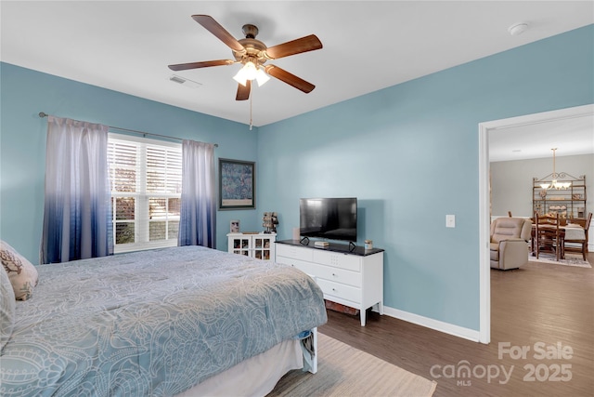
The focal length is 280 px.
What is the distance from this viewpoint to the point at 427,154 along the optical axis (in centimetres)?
296

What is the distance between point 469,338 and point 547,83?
2331 millimetres

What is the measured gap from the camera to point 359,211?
3.52 m

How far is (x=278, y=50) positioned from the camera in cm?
190

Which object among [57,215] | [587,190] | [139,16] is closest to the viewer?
[139,16]

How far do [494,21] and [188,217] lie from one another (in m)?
3.81

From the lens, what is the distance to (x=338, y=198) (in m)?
3.54

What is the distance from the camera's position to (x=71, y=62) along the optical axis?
8.67 feet

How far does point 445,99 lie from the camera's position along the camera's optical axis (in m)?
2.82

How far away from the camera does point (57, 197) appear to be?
2.86 m

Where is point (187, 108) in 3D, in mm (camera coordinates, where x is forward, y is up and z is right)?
(3926, 1272, -1541)

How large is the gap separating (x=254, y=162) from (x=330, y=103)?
1.73 m

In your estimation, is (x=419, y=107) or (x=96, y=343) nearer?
(x=96, y=343)

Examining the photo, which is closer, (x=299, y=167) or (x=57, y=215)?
(x=57, y=215)

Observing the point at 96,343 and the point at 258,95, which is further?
the point at 258,95

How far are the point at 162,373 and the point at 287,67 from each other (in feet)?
8.58

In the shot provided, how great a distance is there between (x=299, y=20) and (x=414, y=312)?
9.85 feet

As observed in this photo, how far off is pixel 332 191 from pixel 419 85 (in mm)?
1618

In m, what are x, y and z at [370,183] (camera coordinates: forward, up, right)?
(3.43, 0.18, 0.91)

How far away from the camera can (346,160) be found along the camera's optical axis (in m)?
3.67

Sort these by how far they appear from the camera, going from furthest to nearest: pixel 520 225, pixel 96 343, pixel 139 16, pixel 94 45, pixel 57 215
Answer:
pixel 520 225 > pixel 57 215 > pixel 94 45 > pixel 139 16 > pixel 96 343

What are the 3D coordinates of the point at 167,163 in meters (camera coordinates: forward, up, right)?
(3.84, 0.49, -1.79)

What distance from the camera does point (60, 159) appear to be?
2900mm
